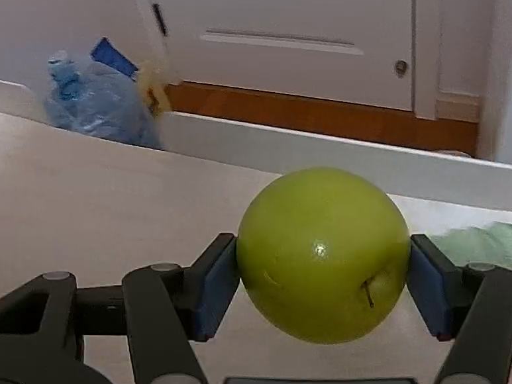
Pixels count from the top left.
1. Can the hand, opened 31 millimeters, get around the apple @ (324, 247)? (Y/N)
N
2. What's the depth of the apple @ (324, 247) in this frame (mm)?
114 millimeters
